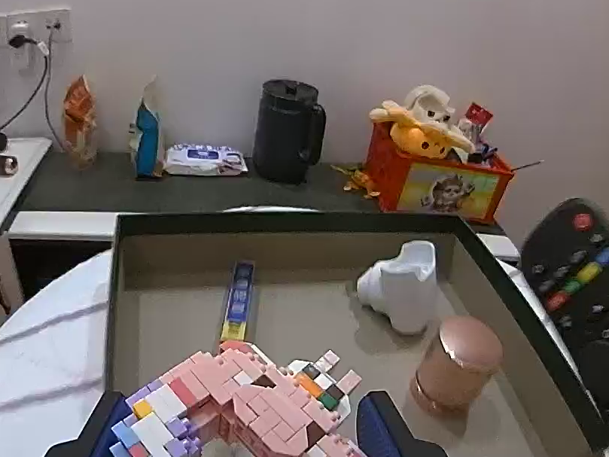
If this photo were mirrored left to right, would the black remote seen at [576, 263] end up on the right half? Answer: no
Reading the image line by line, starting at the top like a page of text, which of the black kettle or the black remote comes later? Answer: the black remote
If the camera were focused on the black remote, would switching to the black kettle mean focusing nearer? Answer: no
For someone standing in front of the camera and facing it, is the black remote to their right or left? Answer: left
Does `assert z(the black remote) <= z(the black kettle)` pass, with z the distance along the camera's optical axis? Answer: yes
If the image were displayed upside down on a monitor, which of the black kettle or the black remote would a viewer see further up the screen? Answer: the black remote
